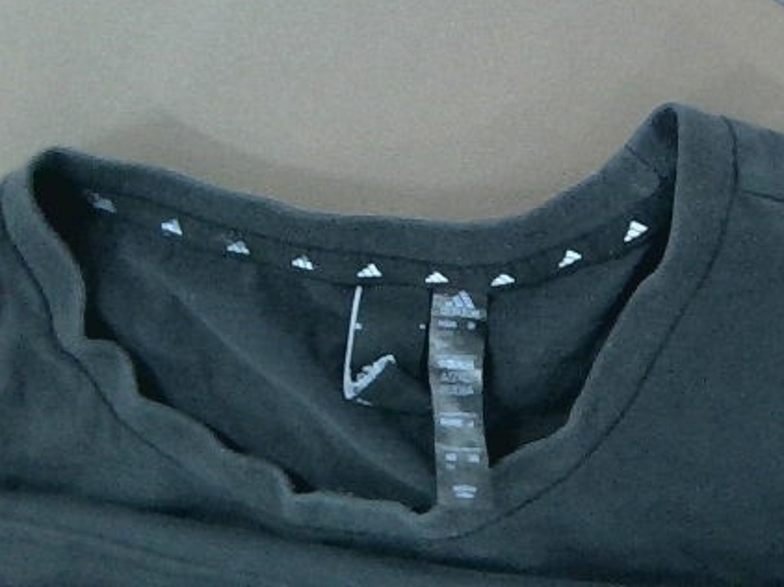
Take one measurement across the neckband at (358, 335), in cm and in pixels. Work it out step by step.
True size: about 17.9 cm
Edges: (69, 356), (681, 313)
Apparent size = sqrt((681 - 69)^2 + (356 - 313)^2) = 614 px
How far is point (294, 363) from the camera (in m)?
0.251
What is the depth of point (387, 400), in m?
0.249
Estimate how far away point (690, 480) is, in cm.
23.6
